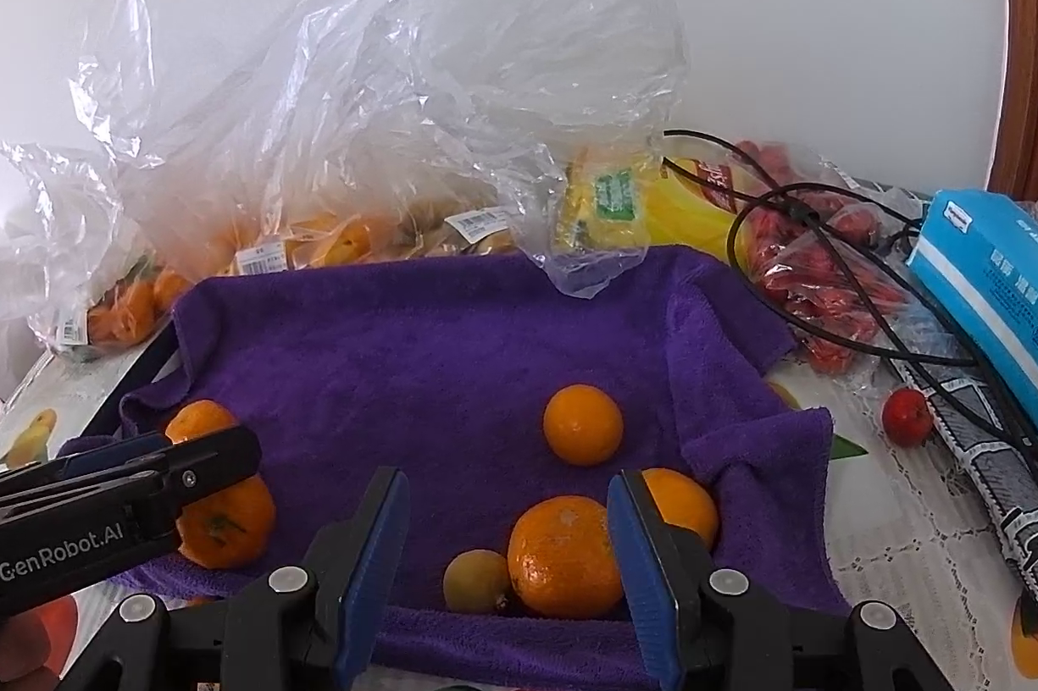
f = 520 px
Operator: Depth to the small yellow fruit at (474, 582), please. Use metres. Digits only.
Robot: 0.159
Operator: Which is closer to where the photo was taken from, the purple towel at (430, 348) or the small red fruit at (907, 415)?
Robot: small red fruit
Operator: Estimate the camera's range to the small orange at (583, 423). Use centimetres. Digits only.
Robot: 20.1
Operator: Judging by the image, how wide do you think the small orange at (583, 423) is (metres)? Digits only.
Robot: 0.033
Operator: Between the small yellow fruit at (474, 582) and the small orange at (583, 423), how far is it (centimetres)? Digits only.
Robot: 7.5
